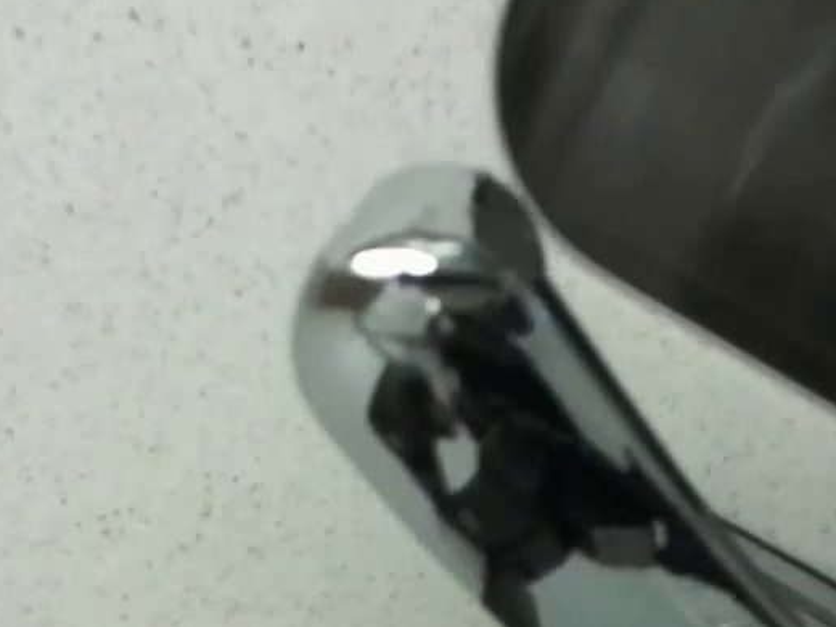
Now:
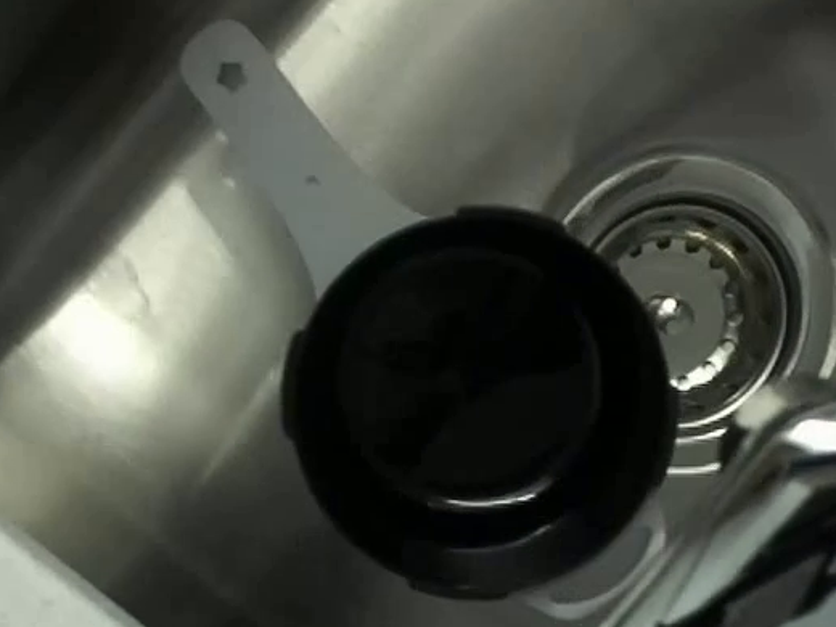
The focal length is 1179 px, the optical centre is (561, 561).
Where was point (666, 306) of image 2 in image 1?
out of view
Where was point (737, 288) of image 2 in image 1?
out of view
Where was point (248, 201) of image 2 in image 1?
out of view
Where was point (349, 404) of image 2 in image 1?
out of view
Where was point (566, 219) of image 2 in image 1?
out of view
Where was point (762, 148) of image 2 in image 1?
out of view
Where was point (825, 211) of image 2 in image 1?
out of view
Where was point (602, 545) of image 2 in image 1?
out of view
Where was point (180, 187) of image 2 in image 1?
out of view
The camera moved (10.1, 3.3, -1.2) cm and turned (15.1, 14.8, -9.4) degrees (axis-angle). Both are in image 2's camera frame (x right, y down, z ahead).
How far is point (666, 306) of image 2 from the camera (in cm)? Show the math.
In image 1: out of view, so can't triangulate
Estimated depth ≈ 44.4 cm
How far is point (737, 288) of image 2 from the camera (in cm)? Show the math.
In image 1: out of view, so can't triangulate
Estimated depth ≈ 43.9 cm
